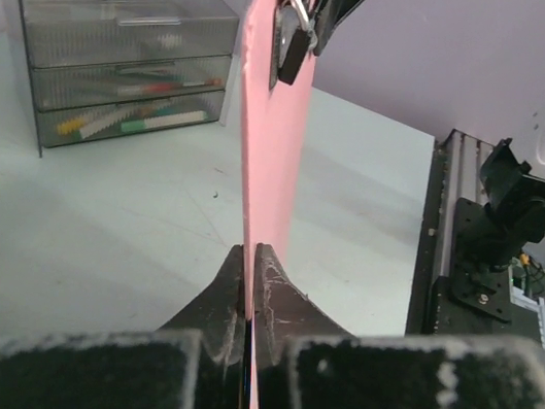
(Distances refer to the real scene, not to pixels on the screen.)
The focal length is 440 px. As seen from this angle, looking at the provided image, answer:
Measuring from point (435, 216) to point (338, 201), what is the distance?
0.146 m

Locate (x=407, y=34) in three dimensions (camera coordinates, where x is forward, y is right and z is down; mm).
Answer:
(746, 227, -286)

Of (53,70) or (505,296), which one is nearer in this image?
(53,70)

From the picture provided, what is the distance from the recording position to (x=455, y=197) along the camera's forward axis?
2.150 ft

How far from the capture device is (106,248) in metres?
0.438

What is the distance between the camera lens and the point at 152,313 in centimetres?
40.0

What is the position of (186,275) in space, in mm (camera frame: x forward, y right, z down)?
(441, -86, 71)

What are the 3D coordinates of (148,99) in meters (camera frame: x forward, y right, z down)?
(0.548, -0.155, -0.132)

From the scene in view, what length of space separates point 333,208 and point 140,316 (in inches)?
11.08

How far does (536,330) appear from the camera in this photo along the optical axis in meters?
0.498

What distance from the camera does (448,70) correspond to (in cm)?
75.8

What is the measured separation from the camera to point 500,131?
2.586ft

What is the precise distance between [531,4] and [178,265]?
640mm

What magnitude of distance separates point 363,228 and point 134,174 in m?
0.289

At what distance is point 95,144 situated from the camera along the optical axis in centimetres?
54.4

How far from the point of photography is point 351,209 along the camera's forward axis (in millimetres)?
579

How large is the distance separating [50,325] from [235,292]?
1.099ft

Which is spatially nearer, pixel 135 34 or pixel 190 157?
pixel 135 34

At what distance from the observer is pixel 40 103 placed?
0.469m

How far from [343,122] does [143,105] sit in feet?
1.111

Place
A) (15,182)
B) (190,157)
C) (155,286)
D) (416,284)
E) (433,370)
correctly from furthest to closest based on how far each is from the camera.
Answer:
1. (190,157)
2. (416,284)
3. (15,182)
4. (155,286)
5. (433,370)

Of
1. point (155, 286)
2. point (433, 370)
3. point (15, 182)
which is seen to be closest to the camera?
point (433, 370)

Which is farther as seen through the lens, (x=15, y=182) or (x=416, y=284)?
(x=416, y=284)
